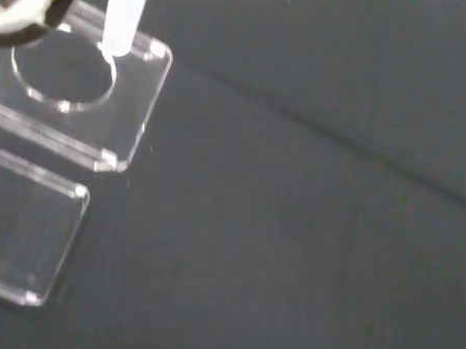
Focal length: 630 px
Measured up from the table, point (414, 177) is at 0 mm.
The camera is 415 mm above the table.
